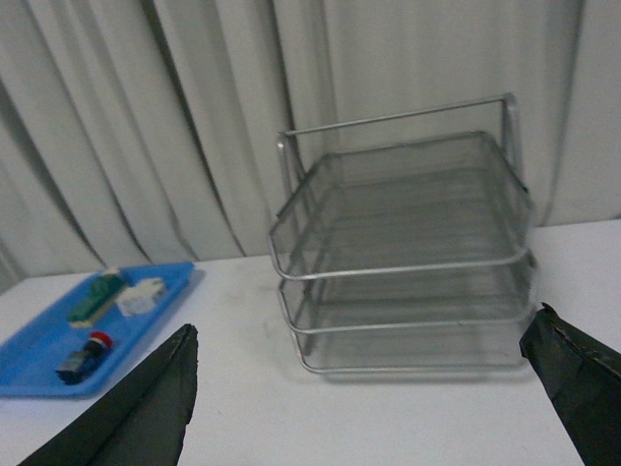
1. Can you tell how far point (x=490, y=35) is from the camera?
I'd say 21.8 in.
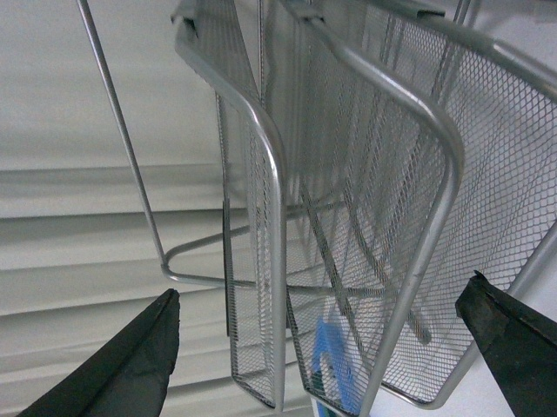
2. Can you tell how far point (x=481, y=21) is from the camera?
I'd say 9.0 in.
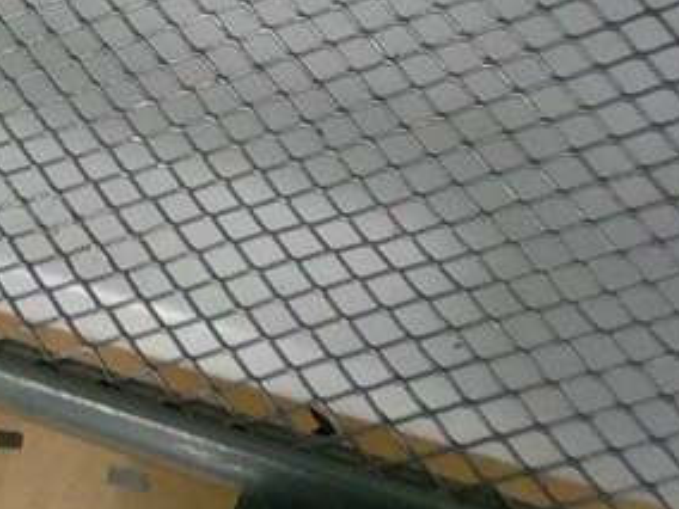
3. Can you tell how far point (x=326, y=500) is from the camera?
I'd say 3.3 in.
